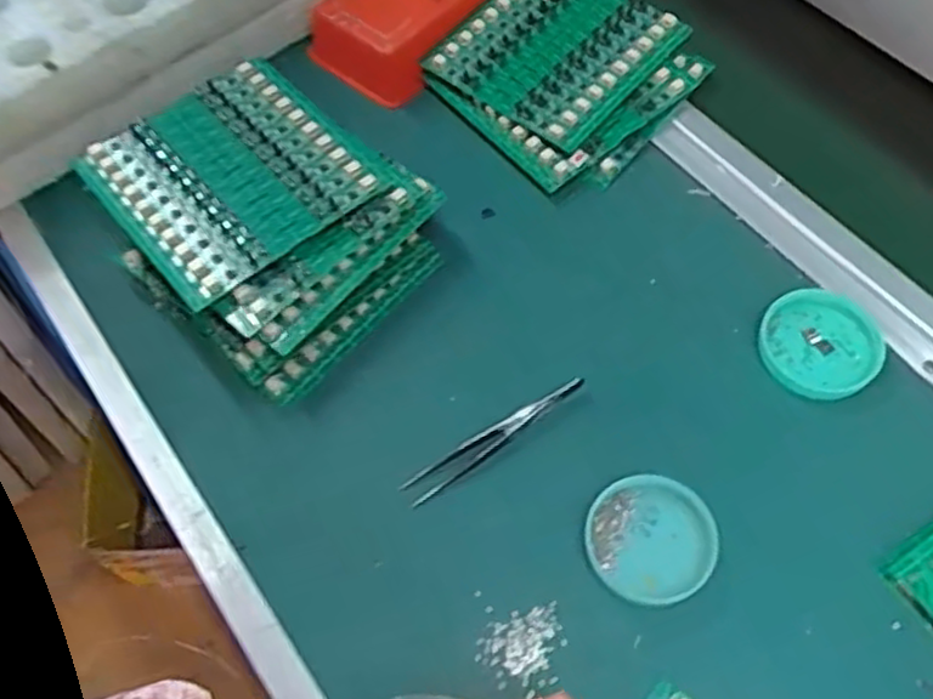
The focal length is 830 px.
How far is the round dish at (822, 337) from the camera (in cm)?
48.0
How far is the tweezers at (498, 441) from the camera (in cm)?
45.8
